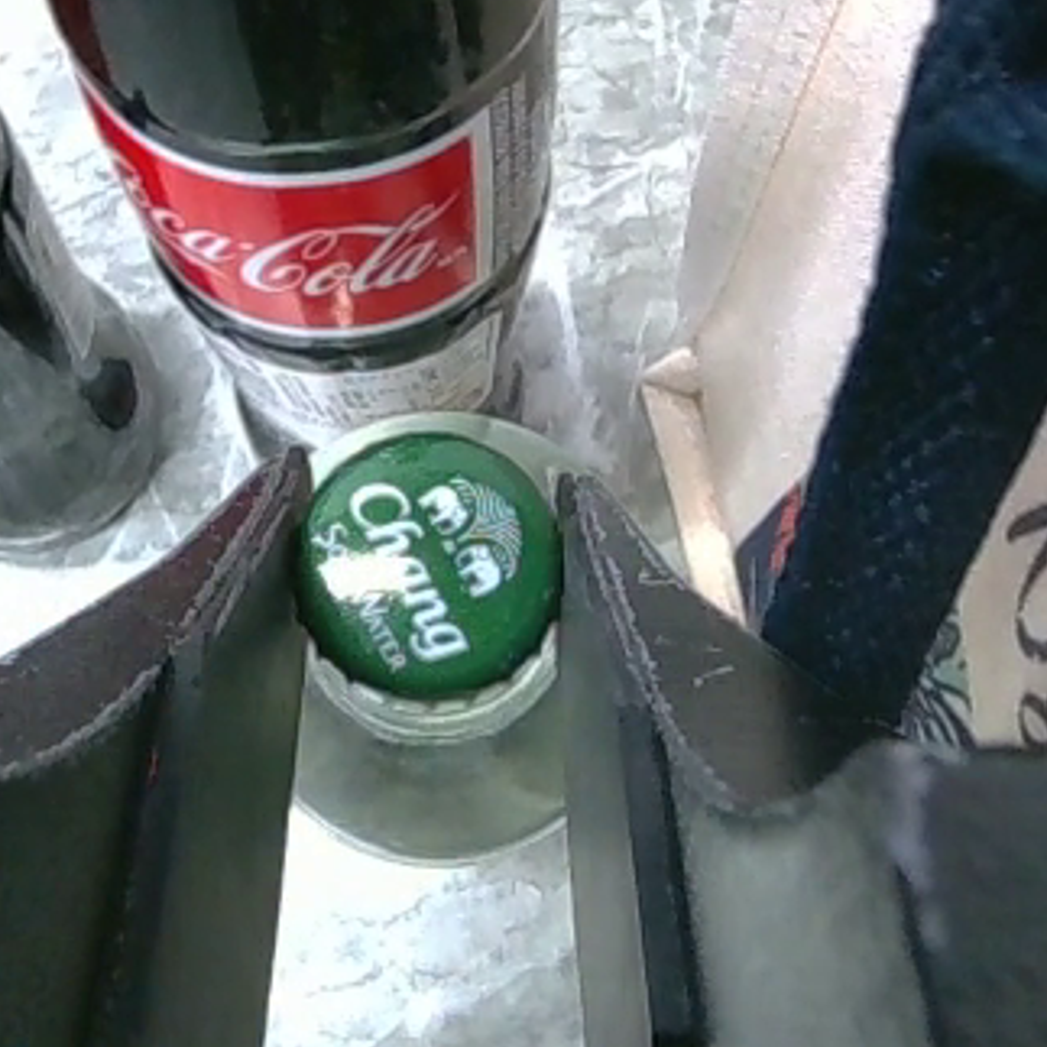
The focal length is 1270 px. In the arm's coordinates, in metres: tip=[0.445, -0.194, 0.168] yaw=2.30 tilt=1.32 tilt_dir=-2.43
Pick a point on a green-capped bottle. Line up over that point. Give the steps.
Green-capped bottle: pixel (435, 533)
Where the gripper would land: (441, 496)
Offset right in the image ≈ 0.000 m
Offset up in the image ≈ -0.009 m
Image right, in the arm's axes = (cos(yaw), sin(yaw)) = (cos(2.30), sin(2.30)) = (-0.666, 0.746)
Image up, in the arm's axes = (-sin(yaw), cos(yaw)) = (-0.746, -0.666)
Move = offset right × image right + offset up × image up = 0.000 × (-0.666, 0.746) + (-0.009) × (-0.746, -0.666) = (0.007, 0.006) m
New position = tip + move = (0.445, -0.194) + (0.007, 0.006) = (0.452, -0.188) m
Length of the move = √(0.007² + 0.006²) = 0.009 m
Lined up before the move (within 0.02 m)? 0.009 < 0.02, so yes
